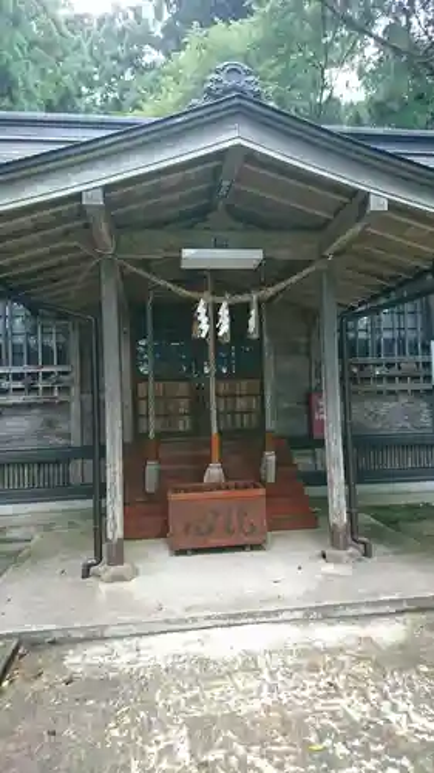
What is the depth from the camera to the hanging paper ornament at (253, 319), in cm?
461.5
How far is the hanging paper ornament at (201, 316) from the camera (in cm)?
463.3
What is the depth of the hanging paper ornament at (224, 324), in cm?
460.5
